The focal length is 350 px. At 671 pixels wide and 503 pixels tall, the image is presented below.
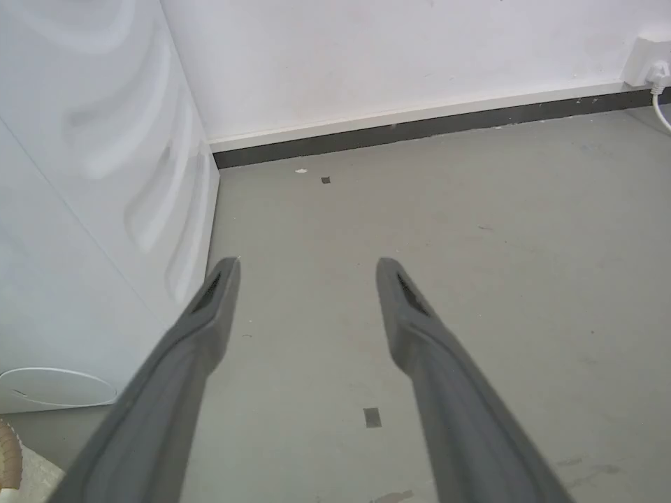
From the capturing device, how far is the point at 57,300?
0.229 metres

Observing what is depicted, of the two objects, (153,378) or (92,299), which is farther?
(92,299)

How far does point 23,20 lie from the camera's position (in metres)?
0.205

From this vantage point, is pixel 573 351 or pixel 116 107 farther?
pixel 573 351

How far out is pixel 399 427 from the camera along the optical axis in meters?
0.391

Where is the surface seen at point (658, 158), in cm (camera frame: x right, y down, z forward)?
(60.1, -17.4, 67.6)

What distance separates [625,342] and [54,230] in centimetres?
60.6

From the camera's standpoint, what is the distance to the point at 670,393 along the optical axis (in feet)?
1.310

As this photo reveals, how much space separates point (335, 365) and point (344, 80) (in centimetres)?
51.0

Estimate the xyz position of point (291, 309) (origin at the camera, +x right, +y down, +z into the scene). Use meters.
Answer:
(-0.065, 0.085, 0.499)

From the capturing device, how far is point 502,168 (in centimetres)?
67.9

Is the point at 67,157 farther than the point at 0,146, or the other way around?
the point at 67,157

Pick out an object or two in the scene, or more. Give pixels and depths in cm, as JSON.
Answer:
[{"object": "floor", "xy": [485, 245], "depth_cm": 56.1}, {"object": "washing machine", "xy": [30, 210], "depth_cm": 19.5}]

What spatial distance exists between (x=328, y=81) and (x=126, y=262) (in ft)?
1.665

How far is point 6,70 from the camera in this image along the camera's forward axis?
0.187 m

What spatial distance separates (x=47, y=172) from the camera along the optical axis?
0.213 metres

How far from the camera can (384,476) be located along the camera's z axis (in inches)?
14.18

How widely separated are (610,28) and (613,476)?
75.3cm
